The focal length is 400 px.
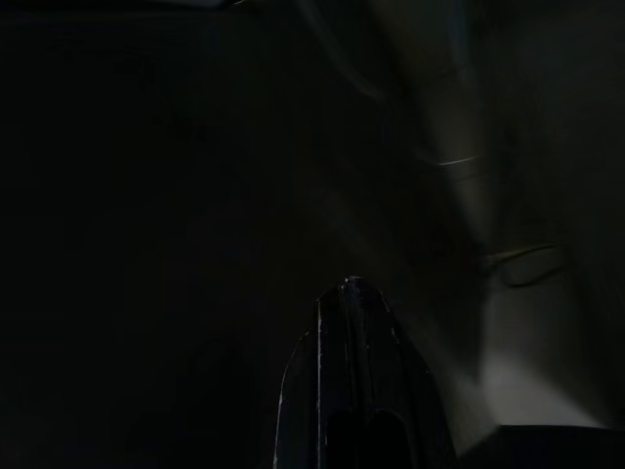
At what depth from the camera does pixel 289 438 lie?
0.227 feet

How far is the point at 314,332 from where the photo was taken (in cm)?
7.4

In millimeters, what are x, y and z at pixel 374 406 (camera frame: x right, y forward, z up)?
(11, 72, -32)

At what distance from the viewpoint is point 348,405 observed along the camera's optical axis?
0.071 metres

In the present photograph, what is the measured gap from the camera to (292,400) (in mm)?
73

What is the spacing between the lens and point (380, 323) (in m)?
0.085

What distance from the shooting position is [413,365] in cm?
8.1

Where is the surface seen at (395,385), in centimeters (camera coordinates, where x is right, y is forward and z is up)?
(1.6, 7.5, -3.0)

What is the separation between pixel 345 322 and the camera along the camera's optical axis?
8.0cm

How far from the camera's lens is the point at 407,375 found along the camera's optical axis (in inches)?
3.08

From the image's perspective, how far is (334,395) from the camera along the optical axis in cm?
7.2

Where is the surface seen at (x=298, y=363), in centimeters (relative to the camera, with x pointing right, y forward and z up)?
(-0.2, 6.7, -2.3)
